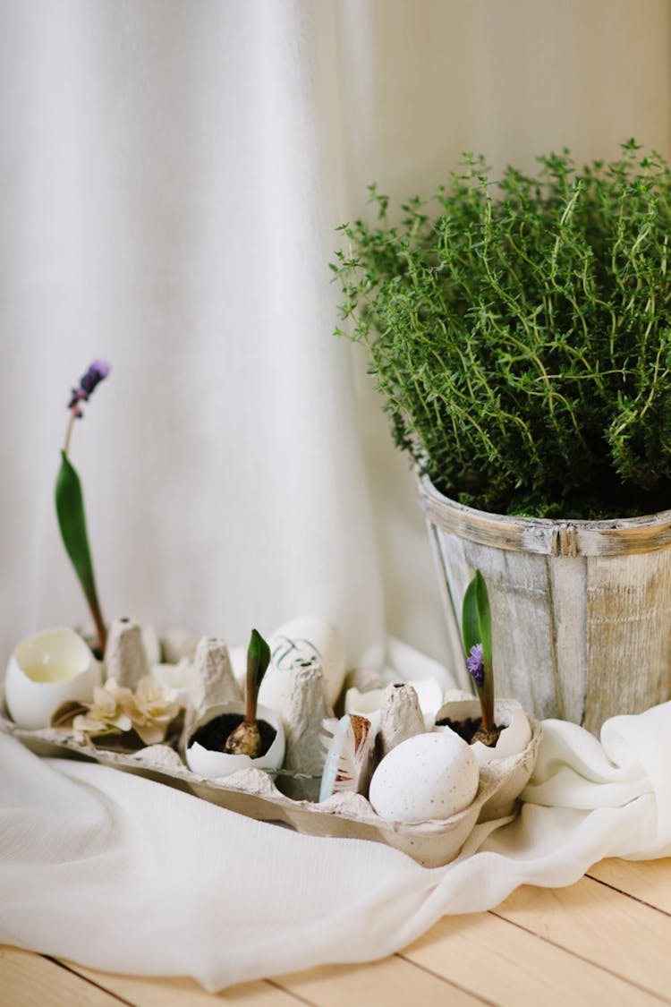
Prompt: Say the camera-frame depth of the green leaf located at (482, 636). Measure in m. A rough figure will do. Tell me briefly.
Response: Maybe 0.79 m.

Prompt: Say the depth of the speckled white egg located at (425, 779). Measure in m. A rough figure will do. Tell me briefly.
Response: Maybe 0.76 m.

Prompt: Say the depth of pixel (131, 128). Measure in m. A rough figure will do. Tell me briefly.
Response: Maybe 0.91 m.

